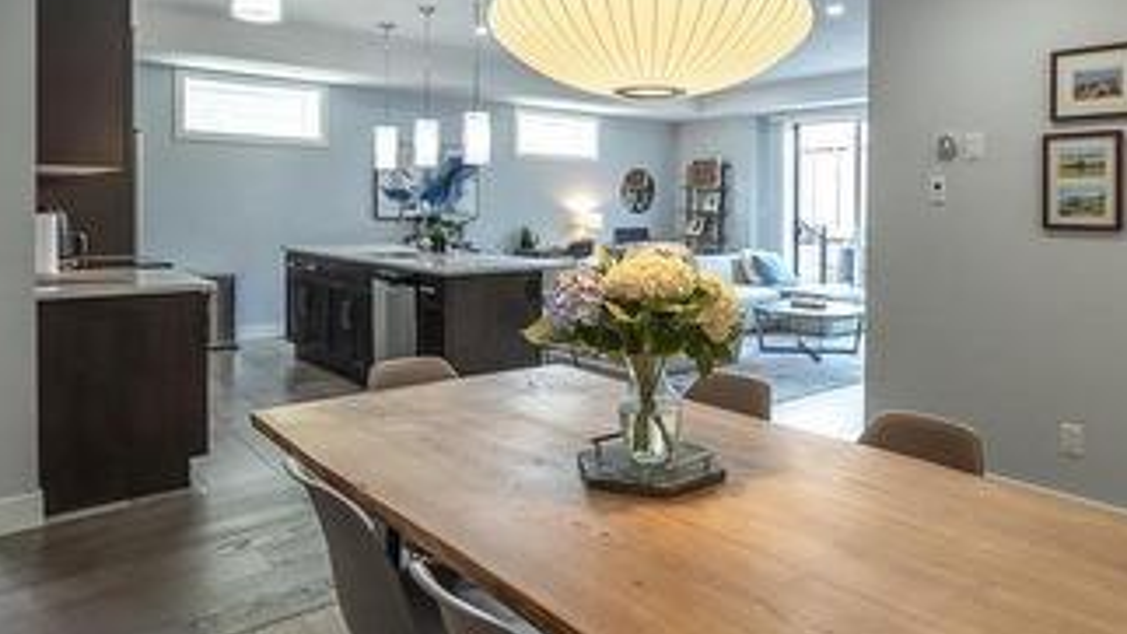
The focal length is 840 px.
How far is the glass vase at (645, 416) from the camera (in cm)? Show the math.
Opposite edges: (648, 354), (648, 465)
Real span ≈ 22.0 cm
Span in the image = 465 − 354 = 111 px
Distance from the camera = focal length × real span ÷ span in the image = 840 × 22.0 ÷ 111 = 166.5 cm
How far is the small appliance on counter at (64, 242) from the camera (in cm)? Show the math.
Opposite edges: (54, 208), (54, 276)
Real span ≈ 31.0 cm
Span in the image = 276 − 208 = 68 px
Distance from the camera = focal length × real span ÷ span in the image = 840 × 31.0 ÷ 68 = 382.9 cm
